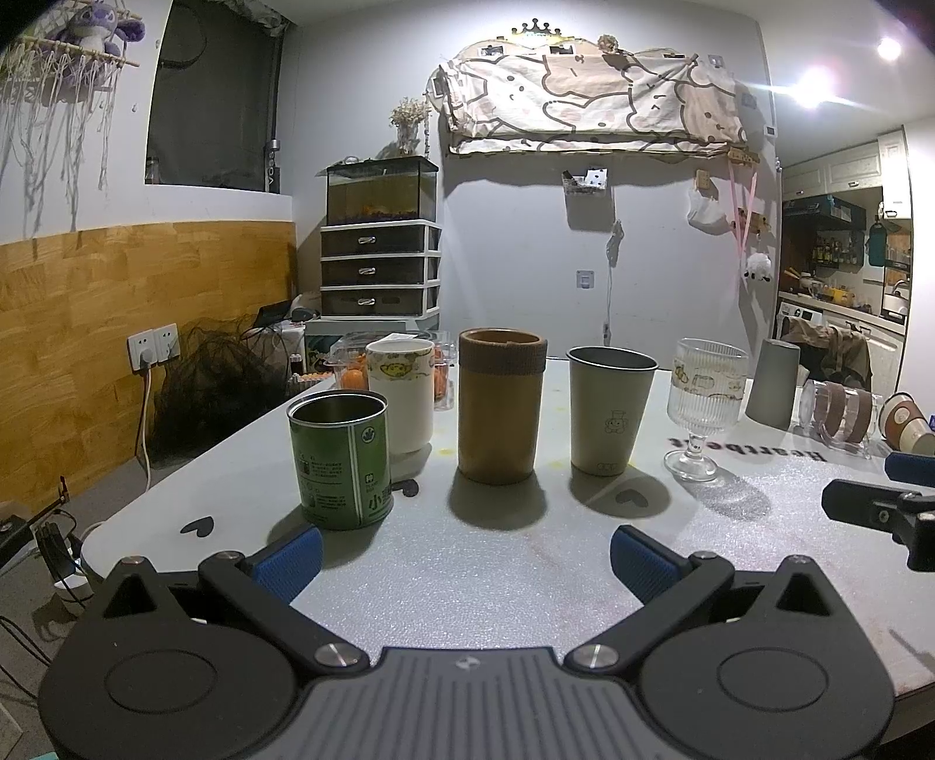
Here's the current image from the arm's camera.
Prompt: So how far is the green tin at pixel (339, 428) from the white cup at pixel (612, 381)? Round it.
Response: 8 inches

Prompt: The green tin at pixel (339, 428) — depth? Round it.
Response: It's roughly 11 inches from the lens.

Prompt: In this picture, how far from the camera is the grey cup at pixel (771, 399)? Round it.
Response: The camera is 19 inches from the grey cup at pixel (771, 399).

